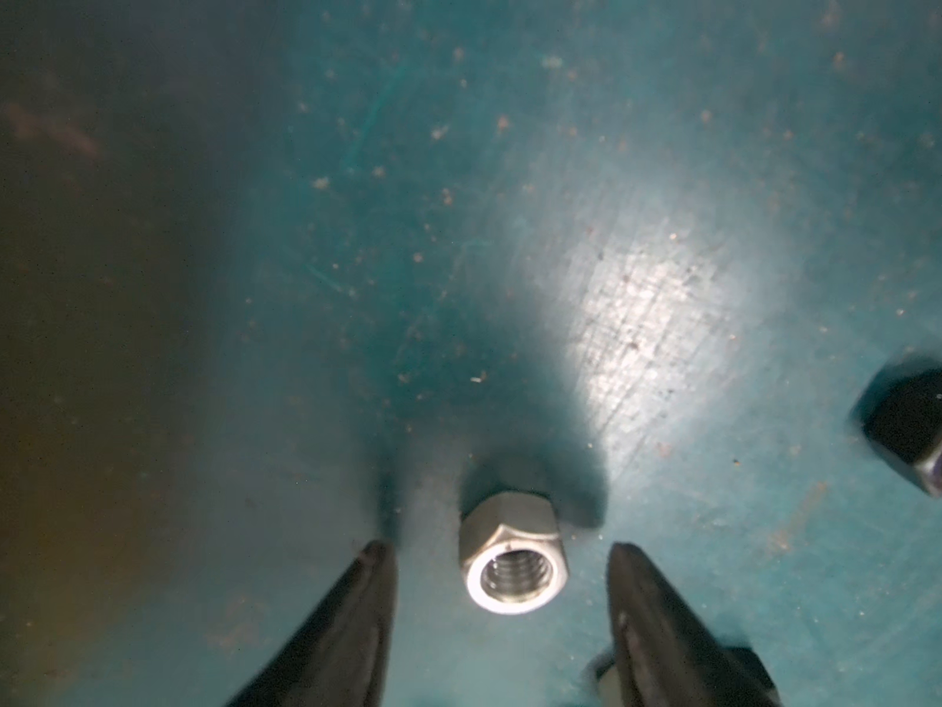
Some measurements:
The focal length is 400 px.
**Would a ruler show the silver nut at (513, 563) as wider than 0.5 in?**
yes

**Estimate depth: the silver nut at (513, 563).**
0.09 m

